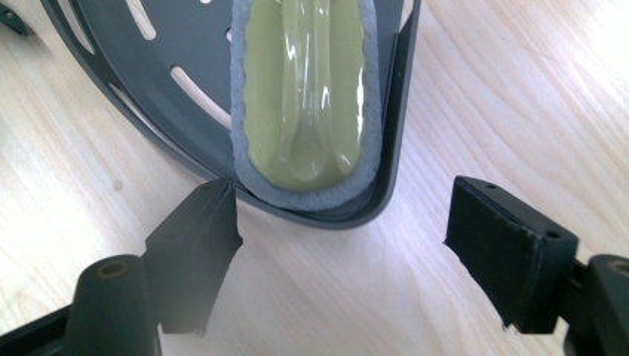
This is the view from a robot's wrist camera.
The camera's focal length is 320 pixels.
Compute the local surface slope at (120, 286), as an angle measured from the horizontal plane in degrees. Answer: 67 deg
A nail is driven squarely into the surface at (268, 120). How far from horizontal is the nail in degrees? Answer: 54 deg
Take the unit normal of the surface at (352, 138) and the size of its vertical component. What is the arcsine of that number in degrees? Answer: 56 deg
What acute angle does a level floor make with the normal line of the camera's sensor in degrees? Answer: 87 deg
